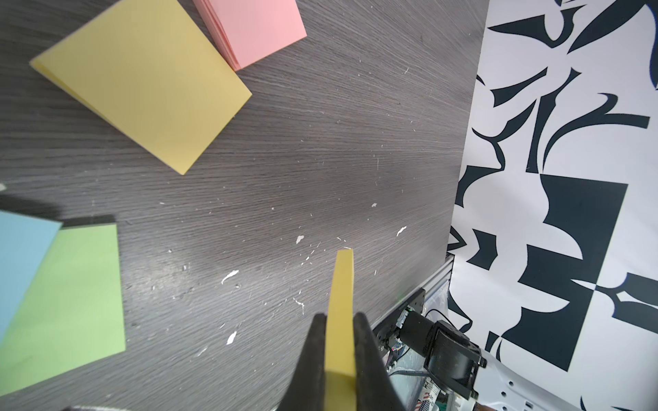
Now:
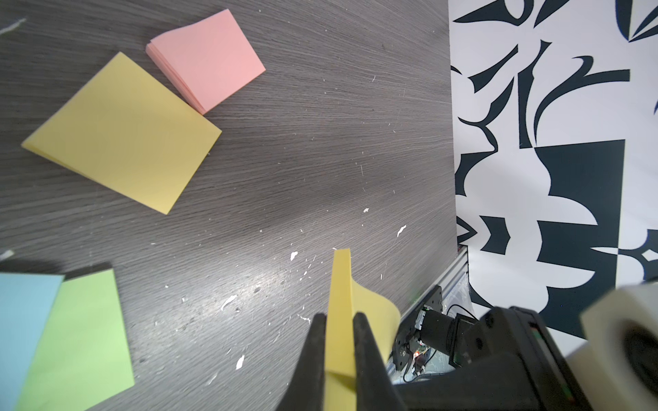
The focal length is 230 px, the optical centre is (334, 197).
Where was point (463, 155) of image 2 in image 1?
[469, 167]
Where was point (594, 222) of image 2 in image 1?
[580, 256]
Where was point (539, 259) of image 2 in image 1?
[520, 280]
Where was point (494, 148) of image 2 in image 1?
[500, 166]
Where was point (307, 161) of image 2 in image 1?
[329, 144]
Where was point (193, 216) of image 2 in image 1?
[208, 181]
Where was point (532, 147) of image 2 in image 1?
[538, 173]
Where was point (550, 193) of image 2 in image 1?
[545, 221]
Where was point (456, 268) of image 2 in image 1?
[440, 275]
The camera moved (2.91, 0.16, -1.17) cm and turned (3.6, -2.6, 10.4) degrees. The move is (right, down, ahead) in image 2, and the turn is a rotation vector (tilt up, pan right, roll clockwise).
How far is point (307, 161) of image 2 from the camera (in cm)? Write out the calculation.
Match in image 1: (329, 144)
Lens distortion: small
Corrected for the turn = (329, 144) rotated by (-3.6, 2.6, -10.4) degrees = (331, 160)
Shift in x = 331 - 307 = 24 px
Pixels from centre = 331 - 334 = -3 px
Depth = (focal length * move right - pixels from centre * move ahead) / shift = (230 * 2.91 - (-3) * (-1.17)) / 24 = (669.3 - 3.51) / 24 = 665.79 / 24 = 27.7 cm
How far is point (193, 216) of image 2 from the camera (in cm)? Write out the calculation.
Match in image 1: (208, 181)
Lens distortion: small
Corrected for the turn = (208, 181) rotated by (-3.6, 2.6, -10.4) degrees = (222, 217)
Shift in x = 222 - 193 = 29 px
Pixels from centre = 222 - 334 = -112 px
Depth = (focal length * move right - pixels from centre * move ahead) / shift = (230 * 2.91 - (-112) * (-1.17)) / 29 = (669.3 - 131.04) / 29 = 538.26 / 29 = 18.6 cm
